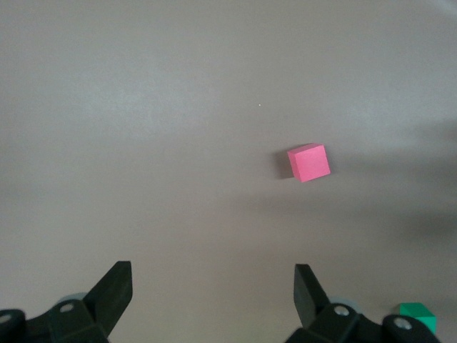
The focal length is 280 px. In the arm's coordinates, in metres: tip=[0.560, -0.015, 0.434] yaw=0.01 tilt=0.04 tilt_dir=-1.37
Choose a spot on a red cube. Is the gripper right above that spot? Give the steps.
Red cube: pixel (309, 161)
Spot straight below the gripper: (224, 178)
Gap right in the image ≈ 0.166 m
Gap up in the image ≈ 0.037 m
Image right, in the arm's axes = (cos(yaw), sin(yaw)) = (cos(0.01), sin(0.01)) = (1.000, 0.010)
Image up, in the arm's axes = (-sin(yaw), cos(yaw)) = (-0.010, 1.000)
Move = gap right × image right + gap up × image up = 0.166 × (1.000, 0.010) + 0.037 × (-0.010, 1.000) = (0.166, 0.039) m
Goal = tip + move = (0.560, -0.015) + (0.166, 0.039) = (0.726, 0.024) m
Distance to move = √(0.166² + 0.039²) = 0.171 m
Lined up (within 0.02 m)? 0.171 ≥ 0.02, so no
